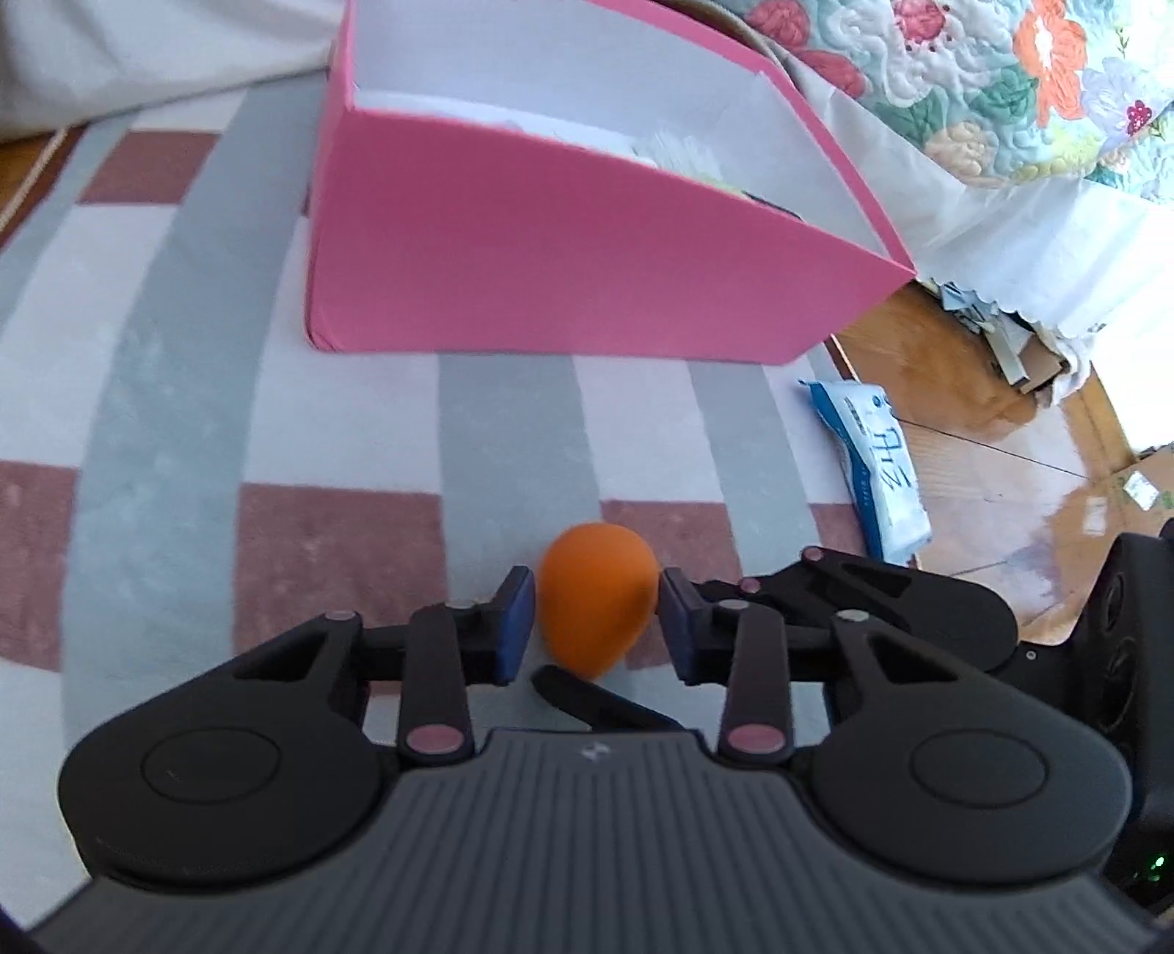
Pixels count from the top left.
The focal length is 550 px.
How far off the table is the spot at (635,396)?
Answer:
0.0 in
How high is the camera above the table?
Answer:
7.0 in
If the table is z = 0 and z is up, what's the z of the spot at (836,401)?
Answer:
1.0 in
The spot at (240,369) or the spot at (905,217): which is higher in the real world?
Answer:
the spot at (905,217)
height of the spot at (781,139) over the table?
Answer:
3.6 in
